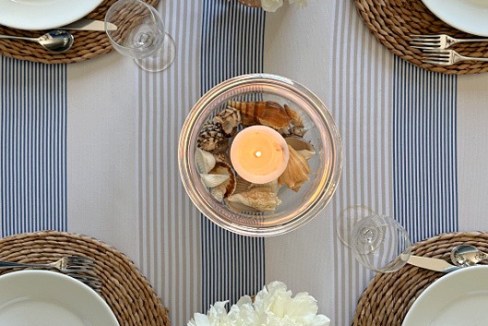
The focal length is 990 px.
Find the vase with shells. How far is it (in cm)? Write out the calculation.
Position in the image: (225, 174)
Edge pixels: (179, 144), (339, 166)
Span in pixels = √((339 - 179)² + (166 - 144)²) = 162 px
True span ≈ 22.1 cm
Distance = focal length · true span / span in pixels = 990 · 22.1 / 162 = 135.1 cm
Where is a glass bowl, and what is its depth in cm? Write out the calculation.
Position in the image: (287, 196)
Edge pixels: (209, 90), (315, 214)
Span in pixels = √((315 - 209)² + (214 - 90)²) = 163 px
True span ≈ 22.4 cm
Distance = focal length · true span / span in pixels = 990 · 22.4 / 163 = 136.0 cm
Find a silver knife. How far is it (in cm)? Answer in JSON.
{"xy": [74, 27], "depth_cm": 146.5}
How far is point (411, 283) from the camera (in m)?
1.481
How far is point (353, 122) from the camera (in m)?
1.520
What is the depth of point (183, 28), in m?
1.507
